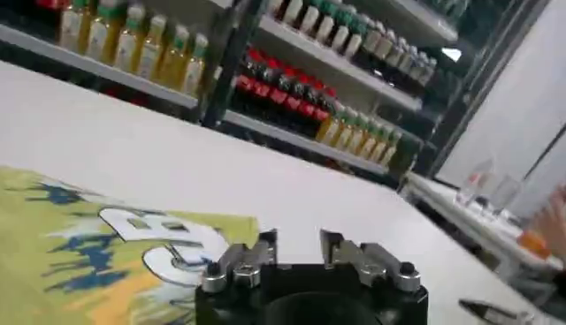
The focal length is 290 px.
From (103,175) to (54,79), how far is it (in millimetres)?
279

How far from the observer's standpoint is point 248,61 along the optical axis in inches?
42.19

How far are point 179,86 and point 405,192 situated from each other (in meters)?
1.055

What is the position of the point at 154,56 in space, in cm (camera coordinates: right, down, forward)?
(-42.7, -36.1, 95.6)

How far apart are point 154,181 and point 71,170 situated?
8.2 cm

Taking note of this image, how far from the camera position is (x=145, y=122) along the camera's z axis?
486 millimetres

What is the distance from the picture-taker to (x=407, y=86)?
1.400m

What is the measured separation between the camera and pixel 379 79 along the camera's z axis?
4.370ft

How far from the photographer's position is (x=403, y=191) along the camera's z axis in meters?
1.345

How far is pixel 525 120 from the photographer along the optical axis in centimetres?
233.7

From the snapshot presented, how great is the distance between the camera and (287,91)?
1173 millimetres

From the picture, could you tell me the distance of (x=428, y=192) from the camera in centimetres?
123.9

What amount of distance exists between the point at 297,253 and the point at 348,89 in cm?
140.5

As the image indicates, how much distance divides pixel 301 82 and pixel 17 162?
102.1cm

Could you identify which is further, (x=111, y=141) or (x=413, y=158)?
(x=413, y=158)

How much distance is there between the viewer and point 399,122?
1520mm

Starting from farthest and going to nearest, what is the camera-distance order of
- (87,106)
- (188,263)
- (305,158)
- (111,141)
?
(305,158) → (87,106) → (111,141) → (188,263)

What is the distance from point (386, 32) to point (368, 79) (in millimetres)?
204

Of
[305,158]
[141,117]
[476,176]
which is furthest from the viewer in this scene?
[305,158]

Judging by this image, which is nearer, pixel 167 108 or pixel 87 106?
pixel 87 106

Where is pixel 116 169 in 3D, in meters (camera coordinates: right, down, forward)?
(-0.192, 0.003, 0.333)

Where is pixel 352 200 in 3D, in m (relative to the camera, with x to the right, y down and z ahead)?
(0.145, 0.073, 0.618)
